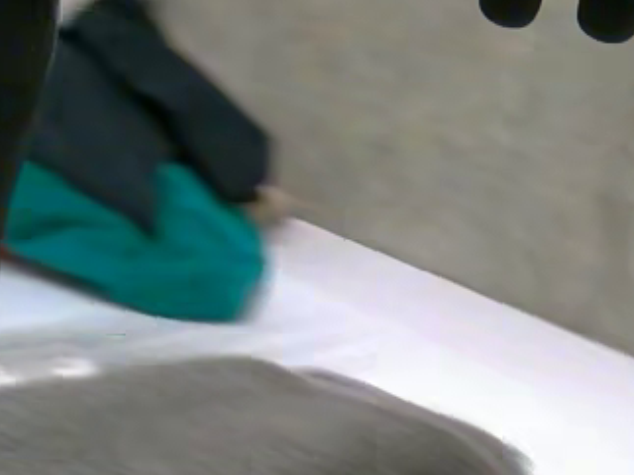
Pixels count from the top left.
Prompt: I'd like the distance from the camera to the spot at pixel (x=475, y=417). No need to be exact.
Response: It's about 16 inches away.

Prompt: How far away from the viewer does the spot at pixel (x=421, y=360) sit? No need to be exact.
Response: Its depth is about 19 inches.

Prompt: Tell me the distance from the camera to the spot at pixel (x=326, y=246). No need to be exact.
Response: Approximately 29 inches.

